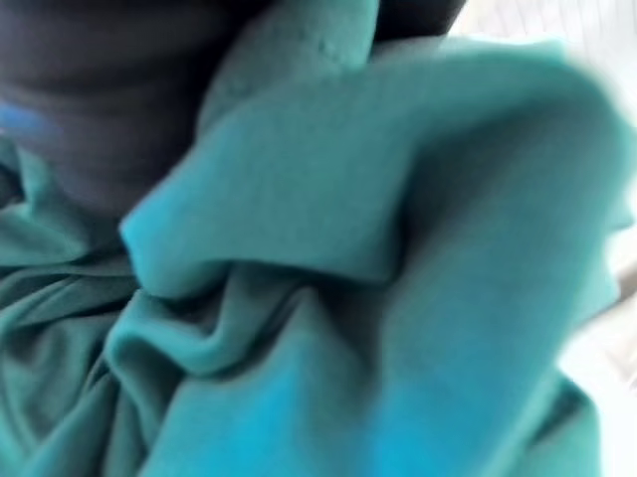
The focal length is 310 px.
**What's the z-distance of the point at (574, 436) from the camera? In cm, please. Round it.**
6

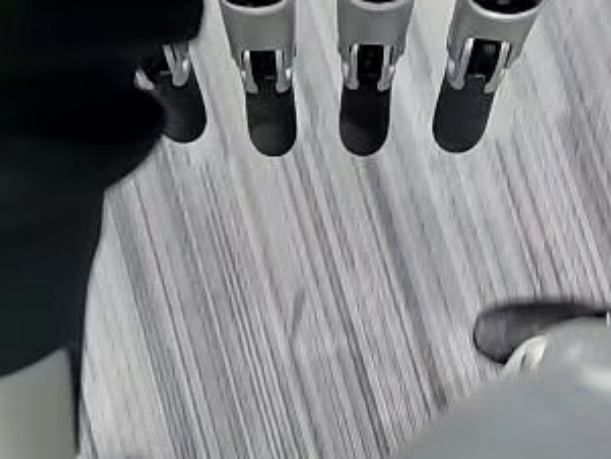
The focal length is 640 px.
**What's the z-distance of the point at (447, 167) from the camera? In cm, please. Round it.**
60

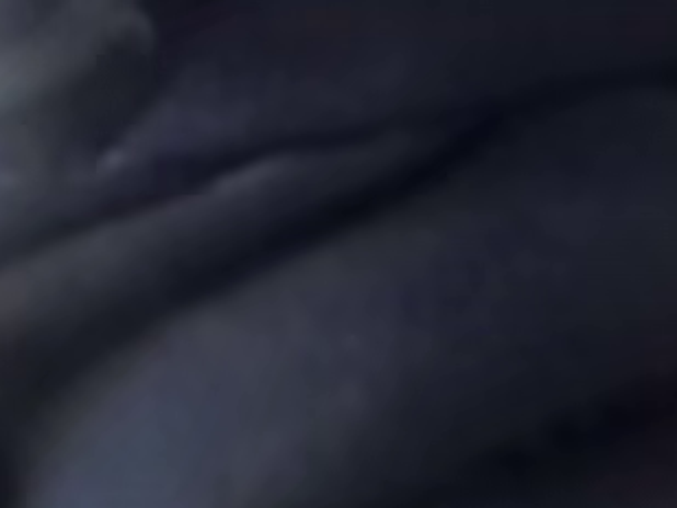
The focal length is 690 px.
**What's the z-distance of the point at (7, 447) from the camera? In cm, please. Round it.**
8

